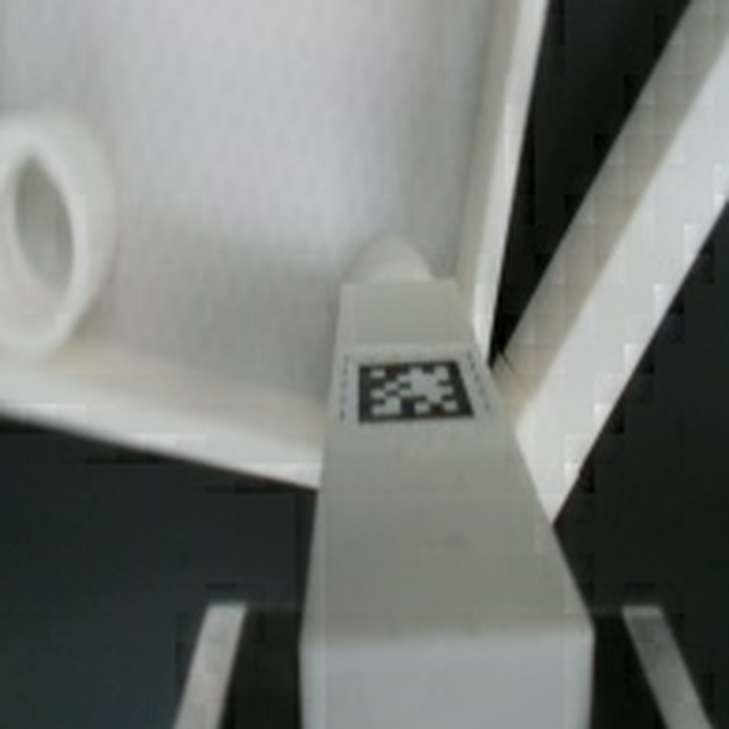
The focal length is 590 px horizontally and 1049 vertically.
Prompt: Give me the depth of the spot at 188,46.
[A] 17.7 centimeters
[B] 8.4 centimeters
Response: A

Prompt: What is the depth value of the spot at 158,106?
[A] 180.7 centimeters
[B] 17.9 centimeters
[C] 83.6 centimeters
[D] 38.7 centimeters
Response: B

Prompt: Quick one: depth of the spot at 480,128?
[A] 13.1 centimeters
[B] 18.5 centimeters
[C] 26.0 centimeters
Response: B

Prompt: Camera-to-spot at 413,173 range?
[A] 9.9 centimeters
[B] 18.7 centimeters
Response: B

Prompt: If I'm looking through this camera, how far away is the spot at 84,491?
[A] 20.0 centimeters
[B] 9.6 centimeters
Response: A

